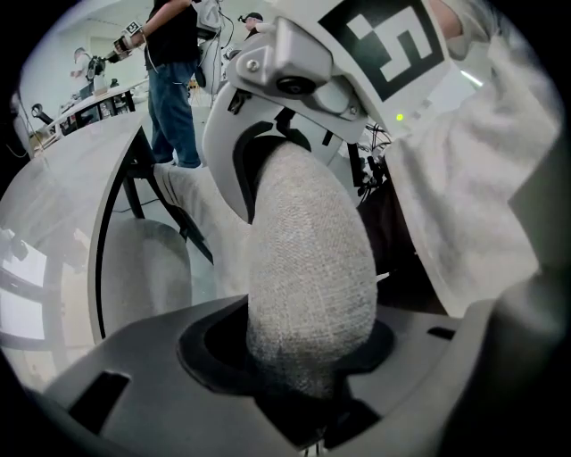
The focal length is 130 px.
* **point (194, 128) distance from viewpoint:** 154 centimeters
